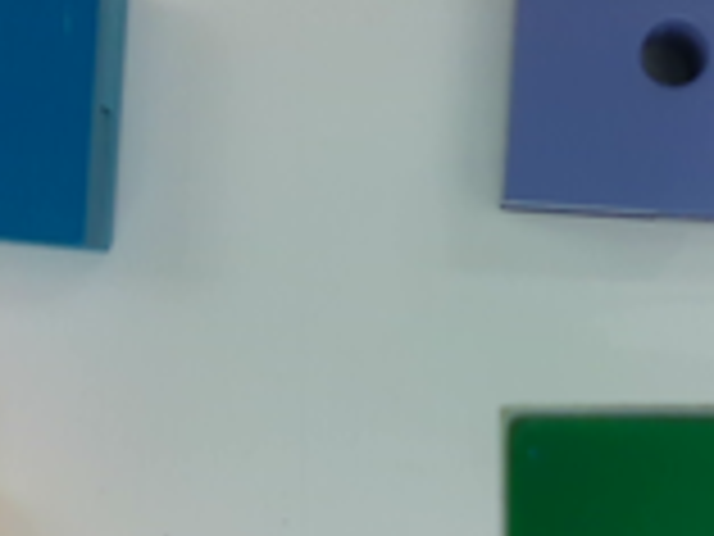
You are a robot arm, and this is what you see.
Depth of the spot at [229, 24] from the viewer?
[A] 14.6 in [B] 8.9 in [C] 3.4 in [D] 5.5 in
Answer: A
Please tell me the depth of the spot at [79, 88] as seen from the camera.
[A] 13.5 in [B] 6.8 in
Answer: A
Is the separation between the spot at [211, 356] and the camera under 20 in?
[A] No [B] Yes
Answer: B
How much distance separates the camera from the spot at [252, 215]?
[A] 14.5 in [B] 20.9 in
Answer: A
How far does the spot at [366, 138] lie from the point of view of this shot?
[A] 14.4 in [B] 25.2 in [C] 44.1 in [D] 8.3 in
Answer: A
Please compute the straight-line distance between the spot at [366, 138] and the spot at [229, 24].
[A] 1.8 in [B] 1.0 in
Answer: A
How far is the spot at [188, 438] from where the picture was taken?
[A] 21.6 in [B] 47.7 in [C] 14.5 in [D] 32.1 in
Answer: C
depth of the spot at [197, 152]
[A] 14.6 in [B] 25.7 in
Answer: A
